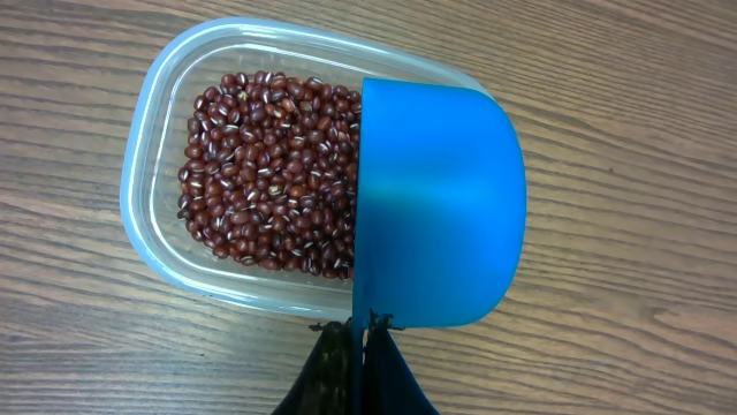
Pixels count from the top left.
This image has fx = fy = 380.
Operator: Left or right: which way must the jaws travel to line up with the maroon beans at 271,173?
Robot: Left.
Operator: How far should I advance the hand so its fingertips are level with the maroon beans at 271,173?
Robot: Roughly 0.089 meters.
